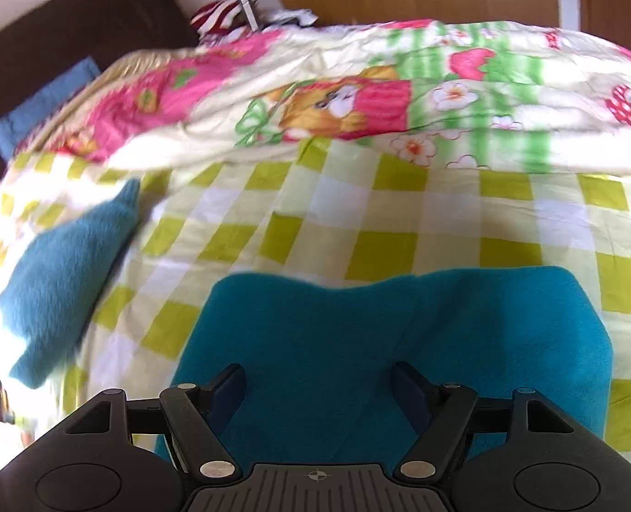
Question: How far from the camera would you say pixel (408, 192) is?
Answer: roughly 335mm

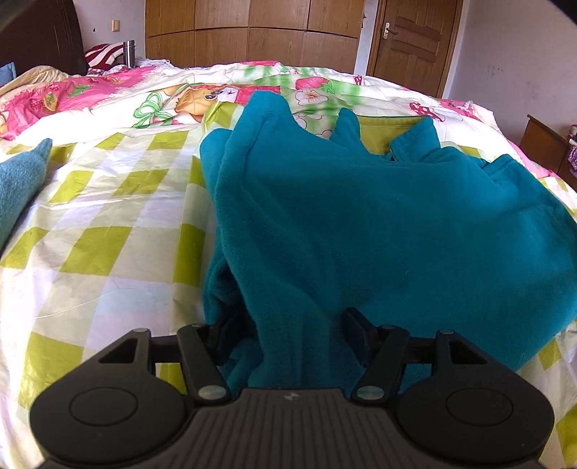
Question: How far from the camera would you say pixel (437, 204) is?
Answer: roughly 187mm

